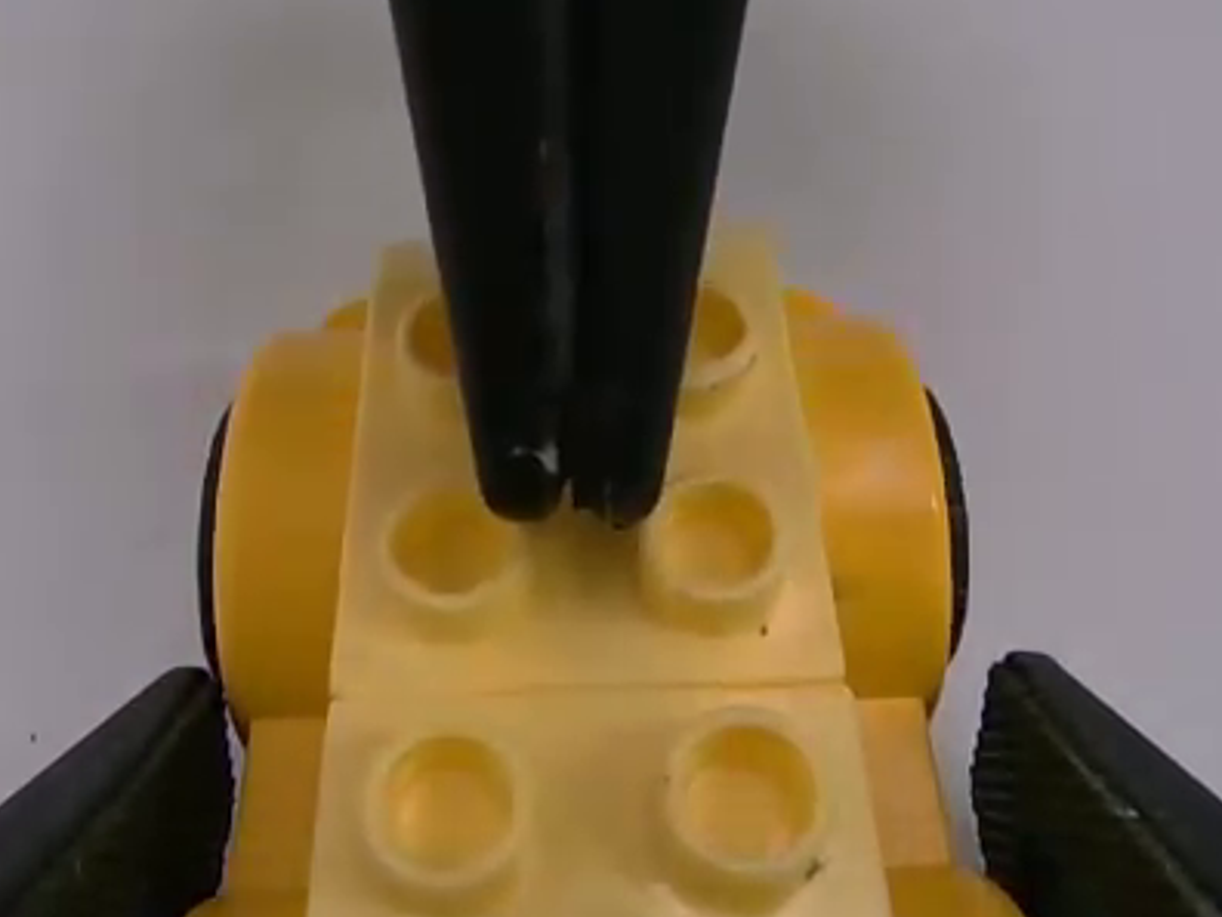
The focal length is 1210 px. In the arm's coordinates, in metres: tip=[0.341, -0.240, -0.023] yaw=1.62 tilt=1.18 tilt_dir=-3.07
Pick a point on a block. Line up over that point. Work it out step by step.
Block: pixel (618, 856)
Going straight down, the gripper lands at: (606, 733)
Gap right in the image: about 0.002 m
Gap up in the image: about -0.018 m
Image right, in the arm's axes = (cos(yaw), sin(yaw)) = (cos(1.62), sin(1.62)) = (-0.049, 0.999)
Image up, in the arm's axes = (-sin(yaw), cos(yaw)) = (-0.999, -0.049)
Move = gap right * image right + gap up * image up = 0.002 * (-0.049, 0.999) + (-0.018) * (-0.999, -0.049) = (0.018, 0.003) m
Target = tip + move = (0.341, -0.240) + (0.018, 0.003) = (0.359, -0.237) m
Length of the move = sqrt(0.018^2 + 0.003^2) = 0.018 m
Already lined up (within 0.02 m)? 0.018 < 0.02, so yes
